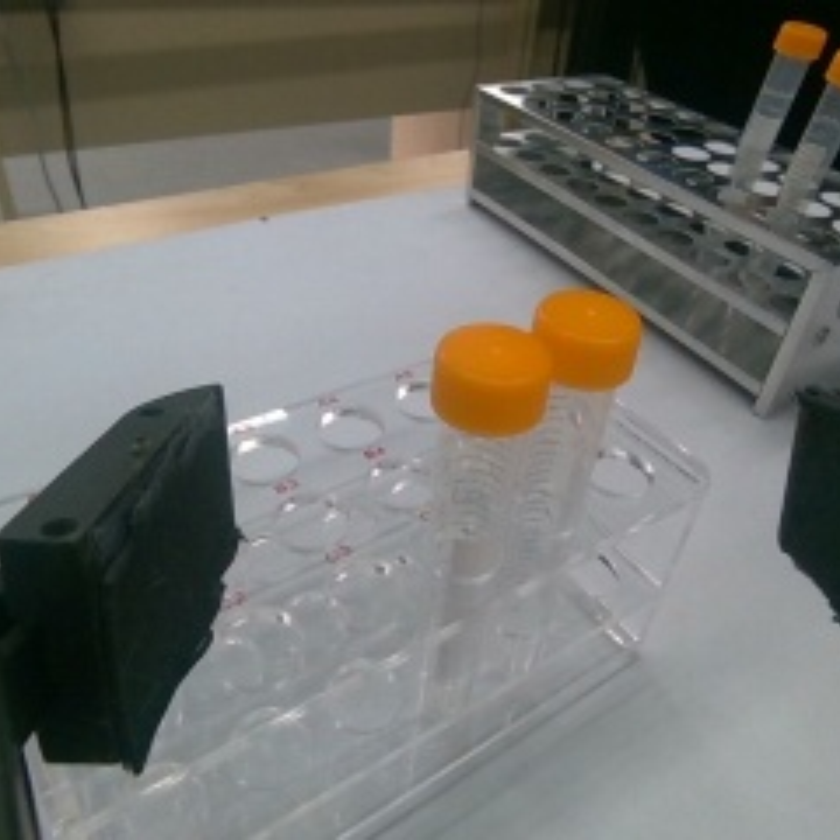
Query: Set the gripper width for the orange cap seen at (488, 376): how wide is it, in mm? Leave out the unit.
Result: 19
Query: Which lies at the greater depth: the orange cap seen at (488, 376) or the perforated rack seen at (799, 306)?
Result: perforated rack
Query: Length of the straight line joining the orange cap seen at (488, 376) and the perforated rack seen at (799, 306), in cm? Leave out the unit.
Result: 22.2
